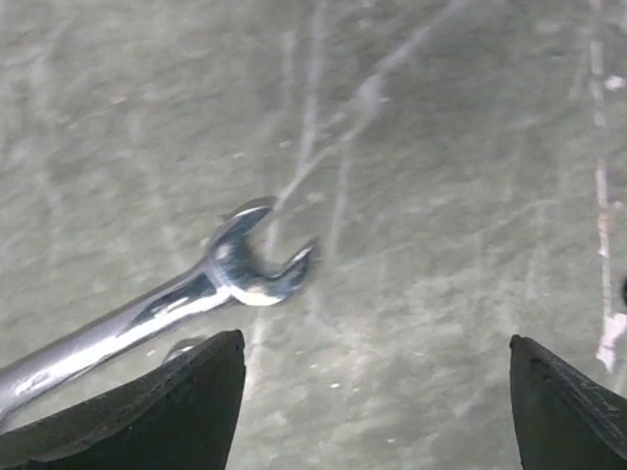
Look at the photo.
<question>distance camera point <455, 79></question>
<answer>11.3 in</answer>
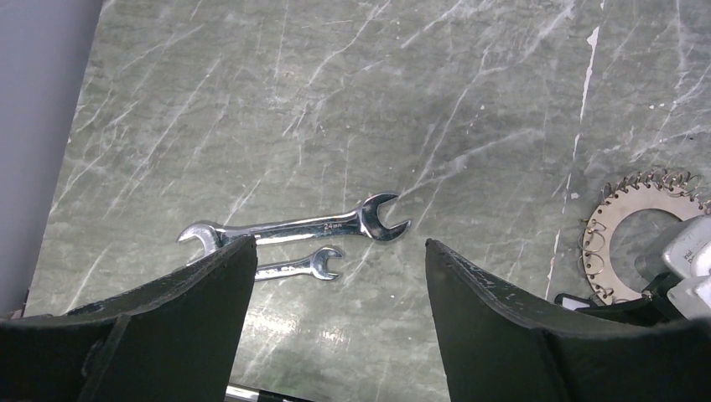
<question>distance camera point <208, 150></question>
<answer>14.3 in</answer>
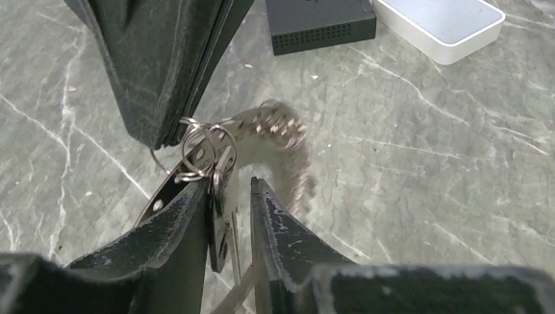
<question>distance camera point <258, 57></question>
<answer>16.1 in</answer>
